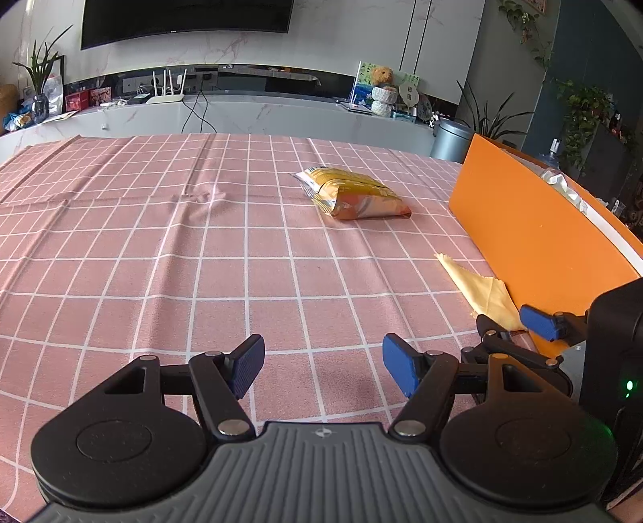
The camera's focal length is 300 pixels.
Prompt: Work out how far the spot at [345, 35] is from the camera's viewpoint.
a. 130.1 cm b. 268.0 cm c. 1136.5 cm d. 551.8 cm
Response: a.

Prompt: Compute the depth of the orange box at [534, 225] in camera coordinates.
a. 22.8 cm b. 11.6 cm
Response: a.

Prompt: Depth to the yellow-orange snack bag at [351, 193], please.
a. 16.5 cm b. 29.4 cm
Response: b.

Prompt: Could you check which is nearer to the camera, the pink checked tablecloth at [160, 249] or the spot at [99, 148]?
a. the pink checked tablecloth at [160, 249] b. the spot at [99, 148]
Response: a.

Prompt: How far into the scene is the spot at [179, 33], counting from the camera?
a. 68.9 cm b. 111.0 cm
Response: b.

Prompt: If I'm looking through this camera, how far away is the spot at [262, 411]?
a. 14.8 cm b. 26.6 cm
Response: a.

Prompt: Estimate the distance from the camera to the spot at [550, 197].
a. 20.6 cm b. 12.3 cm
Response: a.

Prompt: What's the z-distance of the spot at [333, 80] from the camera?
a. 149.8 cm b. 325.1 cm c. 69.0 cm
Response: a.

